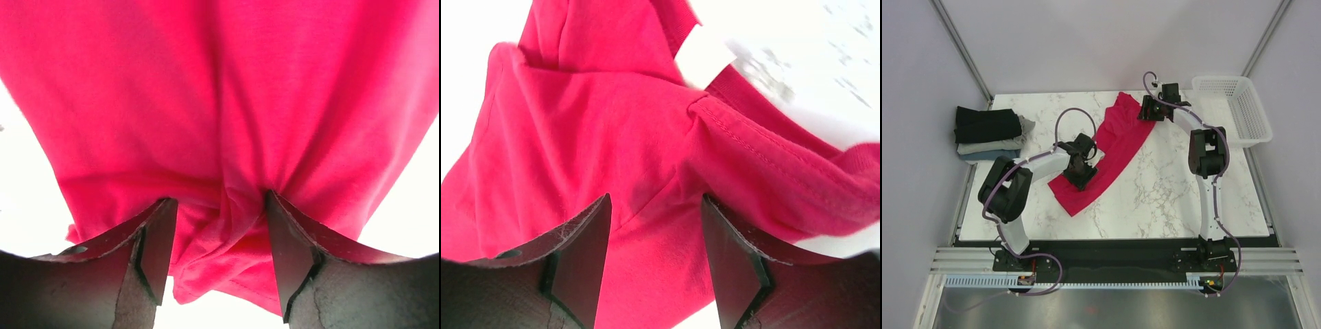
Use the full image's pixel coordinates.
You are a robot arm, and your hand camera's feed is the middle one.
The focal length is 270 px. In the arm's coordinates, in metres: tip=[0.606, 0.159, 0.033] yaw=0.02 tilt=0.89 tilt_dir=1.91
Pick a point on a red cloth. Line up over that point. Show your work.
Red cloth: at (612, 137)
Spot straight below the gripper: (660, 200)
Error right in the picture ≈ -0.032 m
Error up in the picture ≈ 0.038 m
Picture right, in the arm's axes = (cos(yaw), sin(yaw)) = (cos(0.02), sin(0.02)) = (1.000, 0.020)
Picture up, in the arm's axes = (-sin(yaw), cos(yaw)) = (-0.020, 1.000)
Move = error right × picture right + error up × picture up = -0.032 × (1.000, 0.020) + 0.038 × (-0.020, 1.000) = (-0.033, 0.037) m
New position = tip + move = (0.606, 0.159) + (-0.033, 0.037) = (0.573, 0.196) m
Distance to move = √((-0.033)² + 0.037²) = 0.050 m
Lined up already (within 0.02 m)? 0.050 ≥ 0.02, so no
